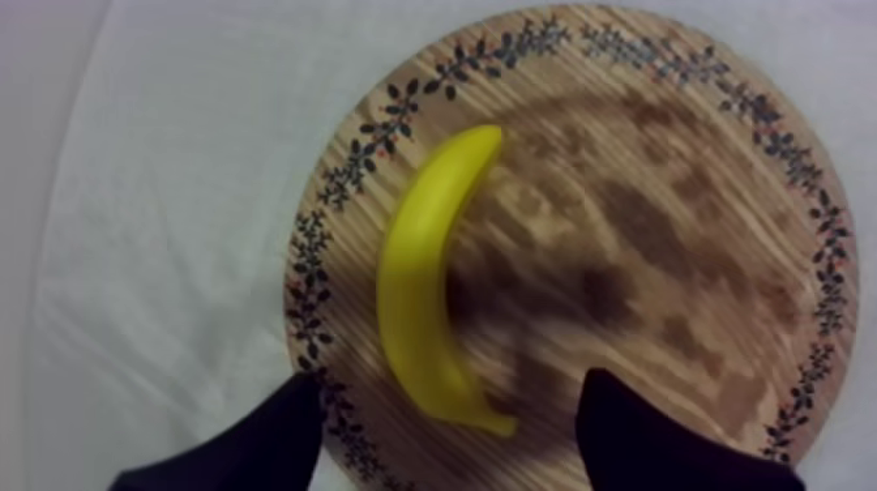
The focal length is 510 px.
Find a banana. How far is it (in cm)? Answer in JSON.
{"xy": [424, 281], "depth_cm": 26.9}
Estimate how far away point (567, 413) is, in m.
0.268
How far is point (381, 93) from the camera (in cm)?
28.4
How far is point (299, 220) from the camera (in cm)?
29.6
